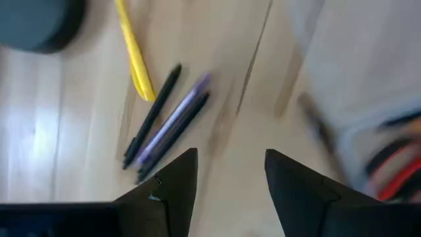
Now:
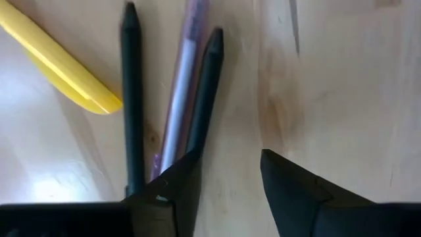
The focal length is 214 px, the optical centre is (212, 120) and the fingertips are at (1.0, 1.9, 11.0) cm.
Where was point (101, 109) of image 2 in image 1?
[144, 97]
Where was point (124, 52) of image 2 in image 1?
[166, 83]
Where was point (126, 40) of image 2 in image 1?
[170, 78]
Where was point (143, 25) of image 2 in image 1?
[180, 74]
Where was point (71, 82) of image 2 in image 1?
[140, 80]
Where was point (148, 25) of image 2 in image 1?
[183, 75]
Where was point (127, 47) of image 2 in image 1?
[169, 81]
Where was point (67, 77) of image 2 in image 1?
[140, 77]
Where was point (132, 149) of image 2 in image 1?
[147, 121]
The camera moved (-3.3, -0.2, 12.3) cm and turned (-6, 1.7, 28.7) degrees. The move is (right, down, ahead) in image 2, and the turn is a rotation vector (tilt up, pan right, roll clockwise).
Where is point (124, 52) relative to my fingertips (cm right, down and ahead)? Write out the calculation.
Same point in image 1: (166, 83)
Lens distortion: small
Without the rotation = (166, 83) rotated by (6, -1.7, -28.7) degrees = (141, 89)
Parallax in y = 89 - 52 = 37 px
Pixels from centre = 89 - 120 = -31 px
Depth = (focal length · move down - pixels from centre · move ahead) / parallax = (214 · (-0.2) - (-31) · 12.3) / 37 = (-42.8 - (-381.3)) / 37 = 338.5 / 37 = 9.1 cm
Right of the camera = (x - centre x) · depth / focal length = (124 - 212) · 9.1 / 214 = -3.7 cm
Down from the camera = (y - centre y) · depth / focal length = (52 - 120) · 9.1 / 214 = -2.9 cm
Offset = (right, down, depth) - fingertips = (-3.7, -2.9, 9.1) - (1.0, 1.9, 11.0) = (-4.7, -4.8, -1.9) cm
Between the fingers? no
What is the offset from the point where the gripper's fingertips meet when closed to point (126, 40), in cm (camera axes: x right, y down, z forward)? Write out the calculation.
Same point in image 1: (170, 78)
Lens distortion: small
Without the rotation = (170, 78) rotated by (6, -1.7, -28.7) degrees = (142, 83)
Parallax in y = 83 - 40 = 43 px
Pixels from centre = 83 - 120 = -37 px
Depth = (focal length · move down - pixels from centre · move ahead) / parallax = (214 · (-0.2) - (-37) · 12.3) / 43 = (-42.8 - (-455.1)) / 43 = 412.3 / 43 = 9.6 cm
Right of the camera = (x - centre x) · depth / focal length = (126 - 212) · 9.6 / 214 = -3.9 cm
Down from the camera = (y - centre y) · depth / focal length = (40 - 120) · 9.6 / 214 = -3.6 cm
Offset = (right, down, depth) - fingertips = (-3.9, -3.6, 9.6) - (1.0, 1.9, 11.0) = (-4.9, -5.5, -1.4) cm
Between the fingers? no
